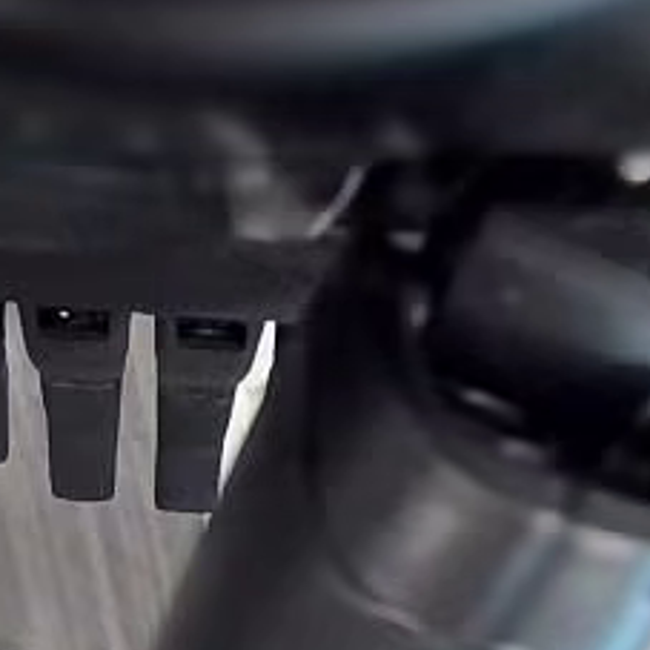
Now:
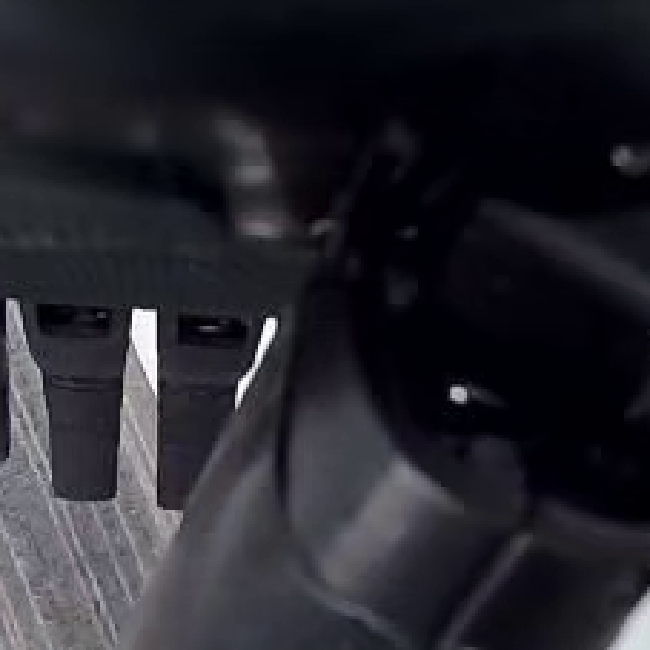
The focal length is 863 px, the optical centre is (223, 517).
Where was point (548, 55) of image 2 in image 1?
on the gripper
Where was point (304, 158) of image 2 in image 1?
on the gripper
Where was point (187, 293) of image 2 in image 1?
on the gripper
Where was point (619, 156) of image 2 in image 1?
on the gripper
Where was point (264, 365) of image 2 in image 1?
on the gripper
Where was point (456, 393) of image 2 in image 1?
on the gripper
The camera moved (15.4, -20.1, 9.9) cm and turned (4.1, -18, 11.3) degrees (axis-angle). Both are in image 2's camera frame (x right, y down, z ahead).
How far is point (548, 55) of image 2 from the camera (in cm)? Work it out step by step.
Match in image 1: it moves with the camera, so can't triangulate
Depth ≈ 4.5 cm
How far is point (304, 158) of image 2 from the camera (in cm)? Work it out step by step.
Match in image 1: it moves with the camera, so can't triangulate
Depth ≈ 5.0 cm
